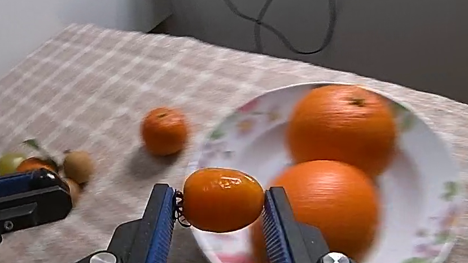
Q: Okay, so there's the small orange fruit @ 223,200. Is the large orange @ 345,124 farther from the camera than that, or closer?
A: farther
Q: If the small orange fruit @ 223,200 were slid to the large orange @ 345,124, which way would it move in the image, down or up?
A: up
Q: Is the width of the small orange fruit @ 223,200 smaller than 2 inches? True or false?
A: True.
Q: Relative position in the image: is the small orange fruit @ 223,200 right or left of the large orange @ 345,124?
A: left
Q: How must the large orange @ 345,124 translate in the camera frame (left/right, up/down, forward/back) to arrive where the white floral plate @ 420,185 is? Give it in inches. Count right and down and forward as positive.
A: (2.4, 1.6, 0.1)
